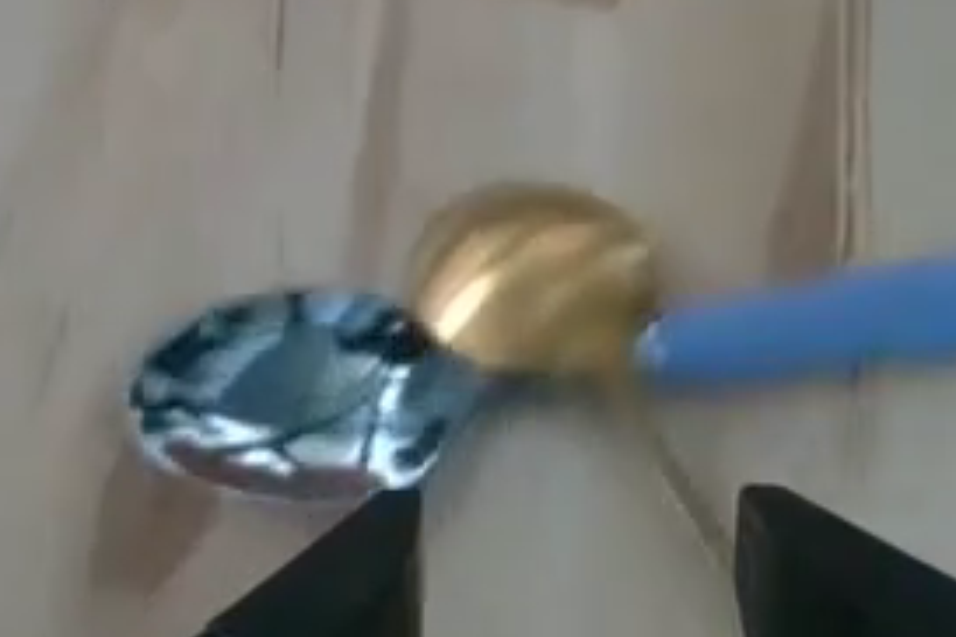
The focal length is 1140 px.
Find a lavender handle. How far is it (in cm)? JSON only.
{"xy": [866, 320], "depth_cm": 18.7}
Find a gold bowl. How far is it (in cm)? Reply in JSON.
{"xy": [534, 278], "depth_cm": 17.6}
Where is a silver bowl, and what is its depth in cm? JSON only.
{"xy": [278, 390], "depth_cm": 16.4}
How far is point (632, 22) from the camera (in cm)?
20.5
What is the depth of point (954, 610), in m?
0.078
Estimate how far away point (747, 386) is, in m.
0.189
